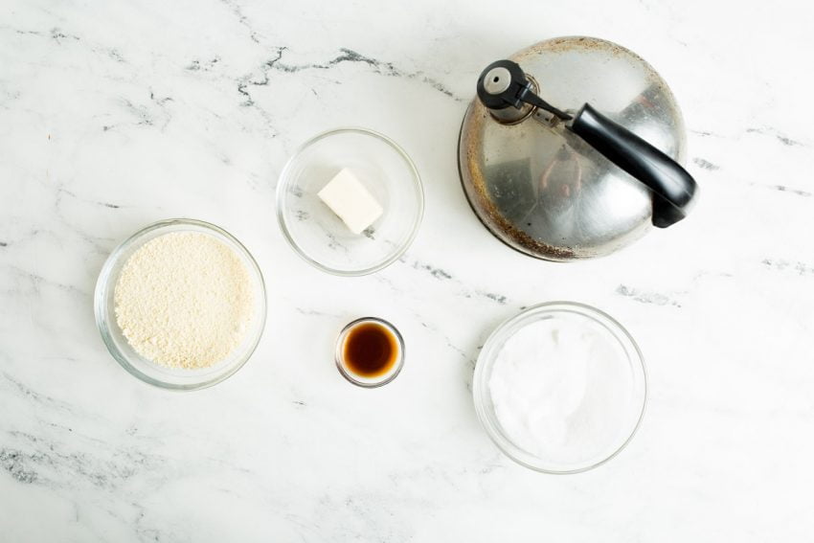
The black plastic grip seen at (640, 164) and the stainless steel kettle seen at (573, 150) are 5 centimeters apart.
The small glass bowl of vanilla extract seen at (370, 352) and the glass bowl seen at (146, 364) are 21 centimeters apart.
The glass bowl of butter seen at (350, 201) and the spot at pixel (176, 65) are 21 centimeters apart.
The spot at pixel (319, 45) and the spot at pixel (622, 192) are 31 centimeters apart.
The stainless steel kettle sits 61 centimeters from the camera.
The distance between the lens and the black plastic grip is 58 centimeters.
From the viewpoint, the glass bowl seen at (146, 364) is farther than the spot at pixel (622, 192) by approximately 13 centimeters.
